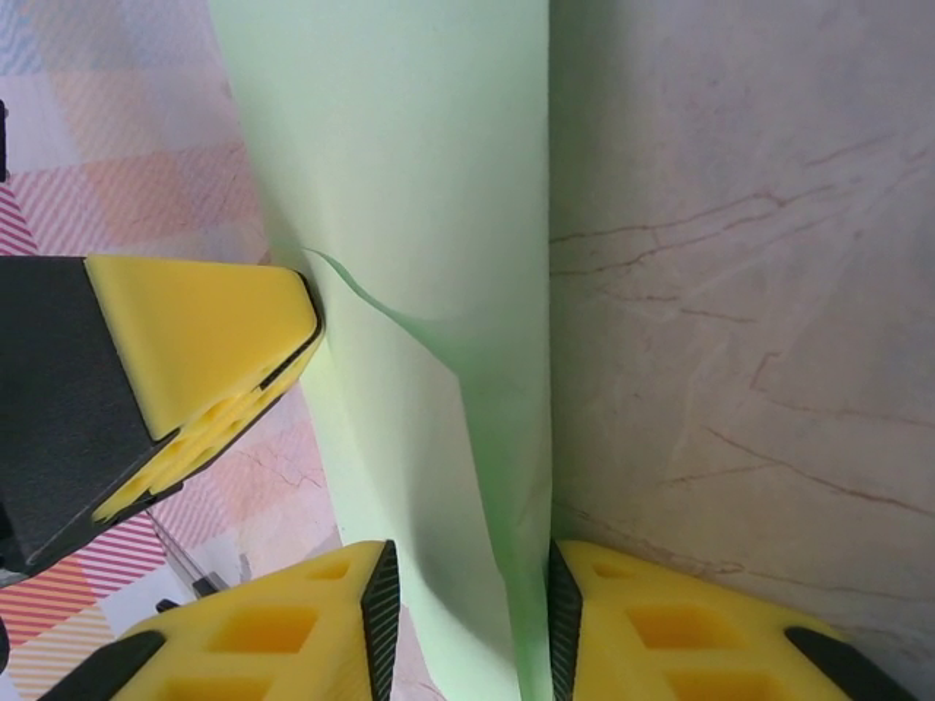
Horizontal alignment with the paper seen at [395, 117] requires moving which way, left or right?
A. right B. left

B.

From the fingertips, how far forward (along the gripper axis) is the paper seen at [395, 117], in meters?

0.015 m.

